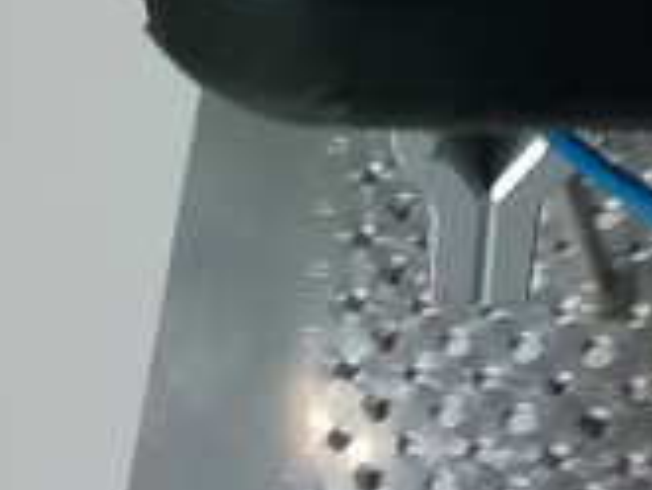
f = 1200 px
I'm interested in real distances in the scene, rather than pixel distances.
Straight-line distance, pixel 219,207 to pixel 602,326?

Around 124 mm

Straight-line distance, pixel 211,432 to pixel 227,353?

Around 23 mm

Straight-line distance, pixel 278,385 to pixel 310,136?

Around 78 mm

